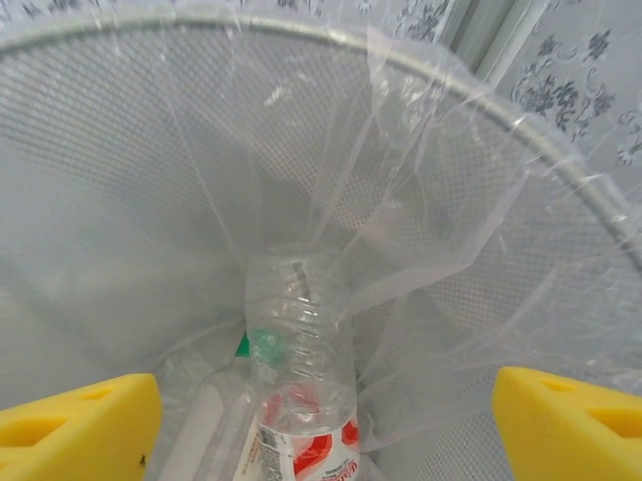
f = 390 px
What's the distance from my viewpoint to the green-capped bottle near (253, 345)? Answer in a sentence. Measured from the camera, the green-capped bottle near (253, 345) is 24.3 centimetres away.
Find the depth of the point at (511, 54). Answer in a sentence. Relative to the camera, the point at (511, 54) sits at a depth of 26.5 centimetres.
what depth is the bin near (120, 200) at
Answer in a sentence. In camera coordinates, the bin near (120, 200) has a depth of 18.2 centimetres.
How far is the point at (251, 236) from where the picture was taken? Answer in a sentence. Judging by eye, the point at (251, 236) is 24.4 centimetres from the camera.
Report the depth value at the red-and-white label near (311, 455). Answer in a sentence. In camera coordinates, the red-and-white label near (311, 455) has a depth of 23.5 centimetres.
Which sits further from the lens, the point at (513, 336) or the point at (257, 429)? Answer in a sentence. Of the point at (257, 429) and the point at (513, 336), the one with the larger depth is the point at (257, 429).
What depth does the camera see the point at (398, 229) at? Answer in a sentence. Looking through the camera, the point at (398, 229) is about 21.9 centimetres away.
